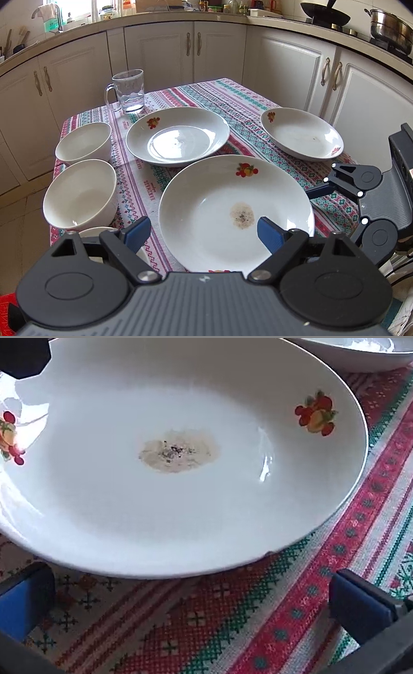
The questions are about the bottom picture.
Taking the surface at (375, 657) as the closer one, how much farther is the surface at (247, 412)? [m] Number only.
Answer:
0.157
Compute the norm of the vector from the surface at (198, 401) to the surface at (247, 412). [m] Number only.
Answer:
0.028
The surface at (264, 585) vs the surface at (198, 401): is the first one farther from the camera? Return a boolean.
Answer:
False
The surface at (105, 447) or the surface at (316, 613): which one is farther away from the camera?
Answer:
surface at (105, 447)
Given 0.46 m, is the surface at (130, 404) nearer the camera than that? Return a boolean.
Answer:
True
